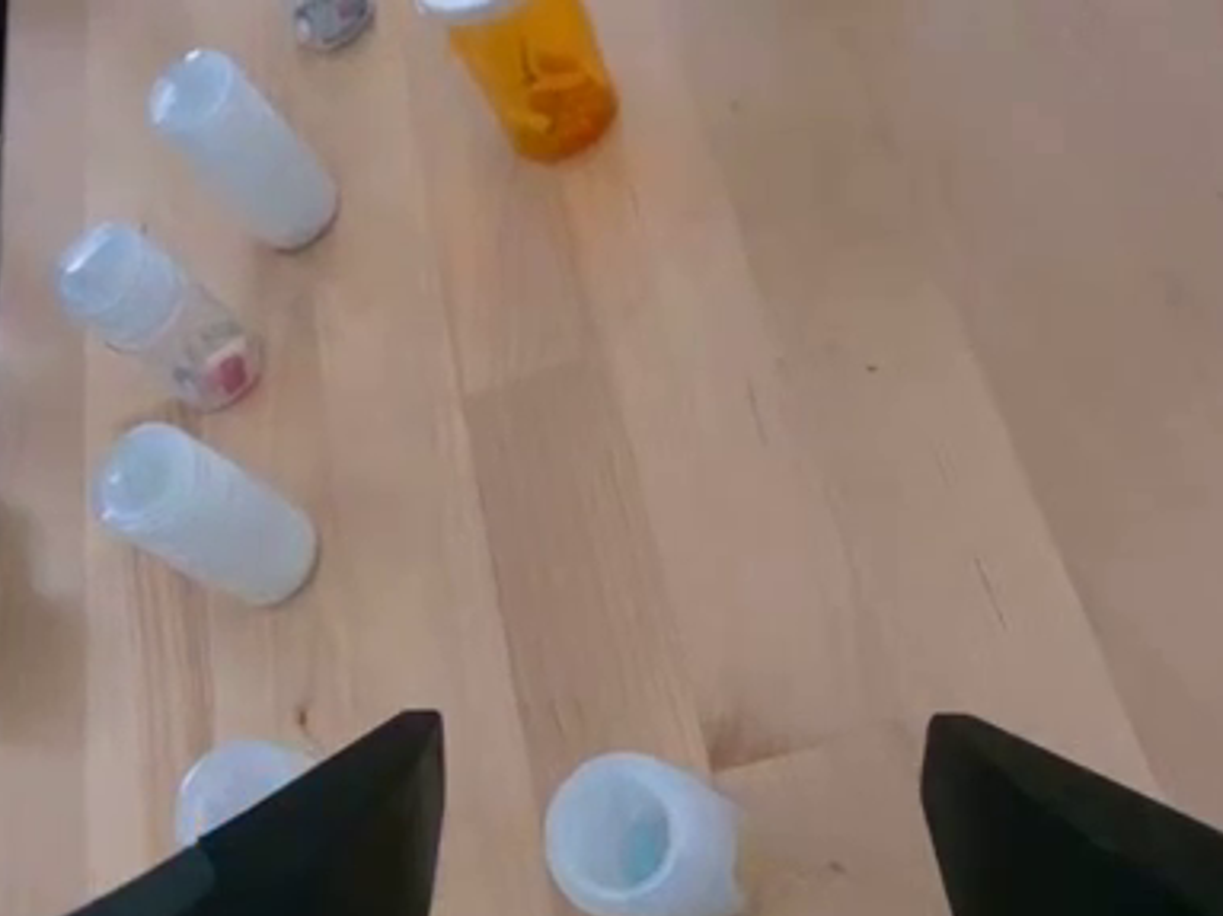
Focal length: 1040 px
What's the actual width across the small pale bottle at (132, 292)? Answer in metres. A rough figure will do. 0.03 metres
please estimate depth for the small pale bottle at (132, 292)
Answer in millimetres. 301 millimetres
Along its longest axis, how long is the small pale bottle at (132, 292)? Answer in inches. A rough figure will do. 3 inches
